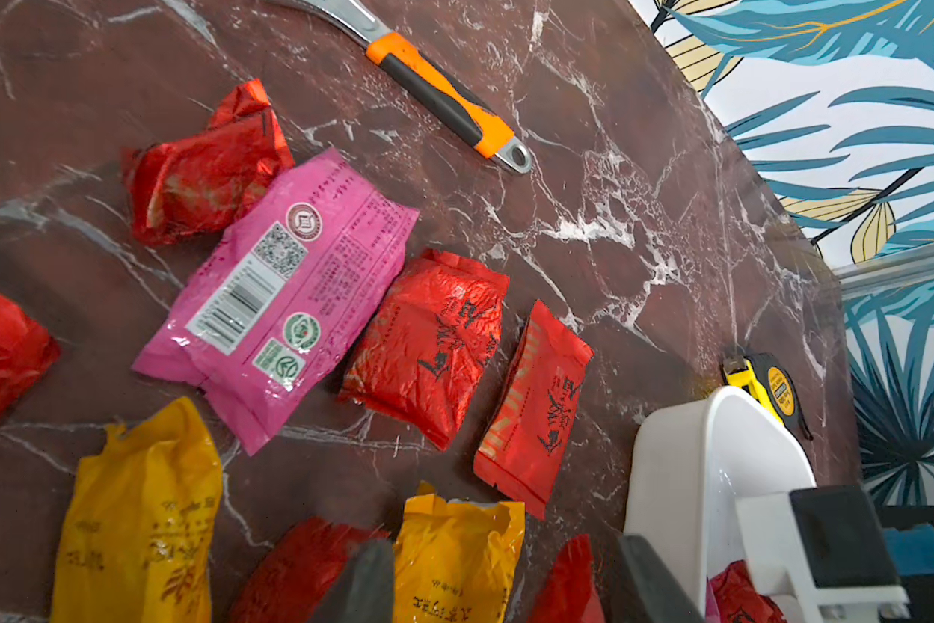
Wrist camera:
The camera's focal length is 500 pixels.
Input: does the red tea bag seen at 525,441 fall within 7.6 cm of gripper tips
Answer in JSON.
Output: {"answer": false}
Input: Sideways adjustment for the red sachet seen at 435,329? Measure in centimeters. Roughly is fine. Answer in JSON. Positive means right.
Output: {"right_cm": -3}
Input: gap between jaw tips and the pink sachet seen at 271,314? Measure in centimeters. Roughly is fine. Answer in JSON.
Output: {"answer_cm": 13}
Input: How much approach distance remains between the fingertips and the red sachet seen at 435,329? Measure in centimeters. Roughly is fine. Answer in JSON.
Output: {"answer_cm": 13}
